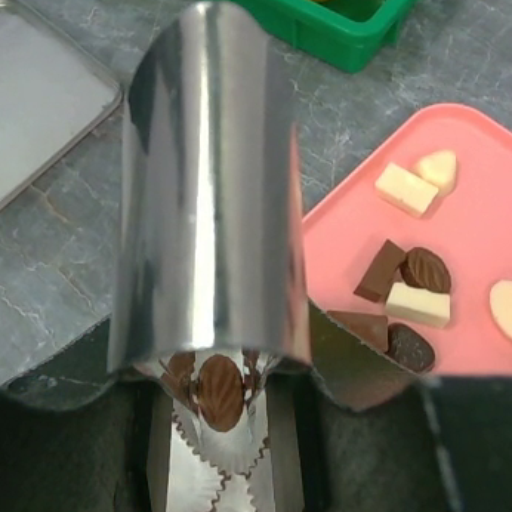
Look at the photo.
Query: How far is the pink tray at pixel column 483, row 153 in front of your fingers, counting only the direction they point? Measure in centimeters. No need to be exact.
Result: 19 cm.
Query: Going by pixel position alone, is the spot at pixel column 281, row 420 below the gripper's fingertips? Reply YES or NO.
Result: YES.
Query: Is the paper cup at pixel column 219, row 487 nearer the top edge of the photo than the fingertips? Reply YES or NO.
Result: NO.
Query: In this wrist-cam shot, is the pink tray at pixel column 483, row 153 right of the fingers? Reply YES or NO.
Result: YES.
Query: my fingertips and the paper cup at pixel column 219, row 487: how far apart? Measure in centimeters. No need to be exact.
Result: 19 cm.
